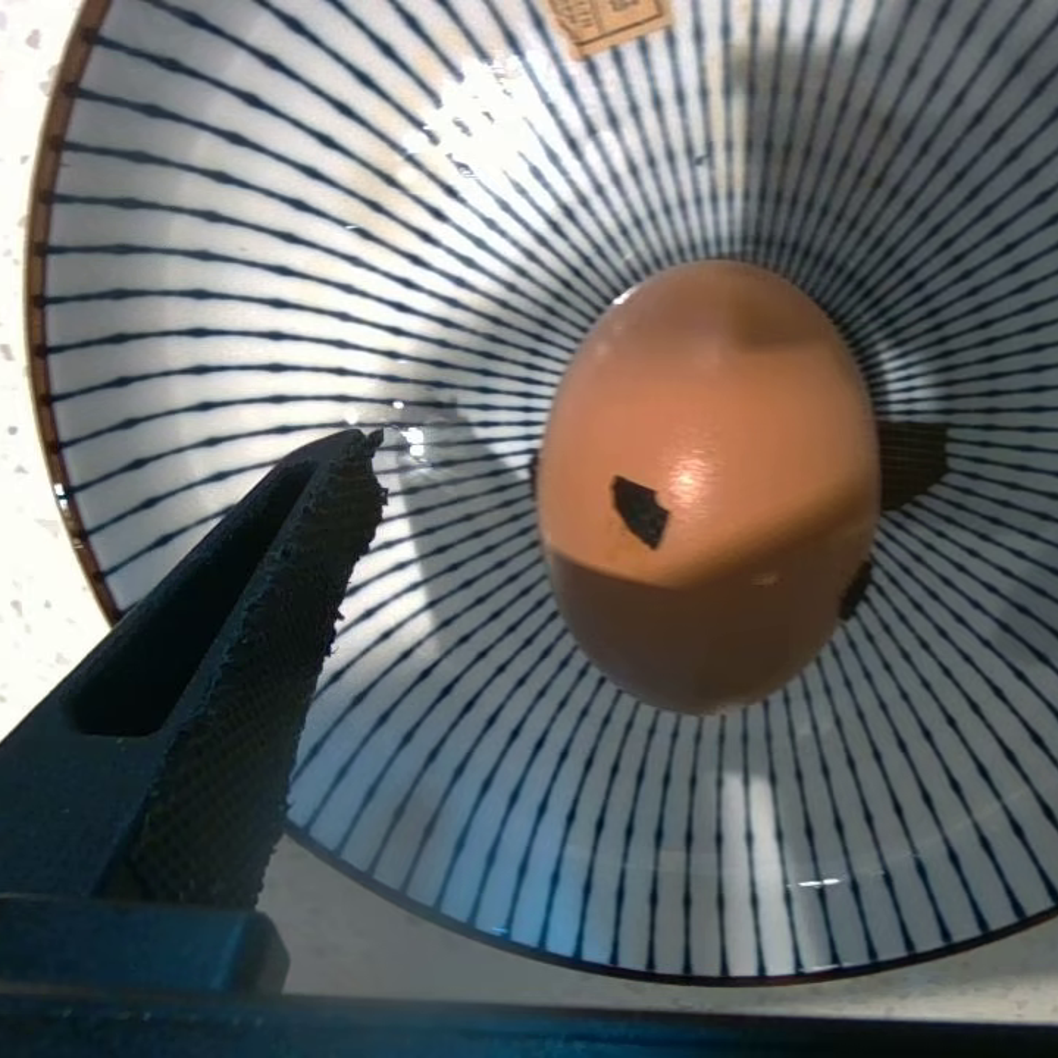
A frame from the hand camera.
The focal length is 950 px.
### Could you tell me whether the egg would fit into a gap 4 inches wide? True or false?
True

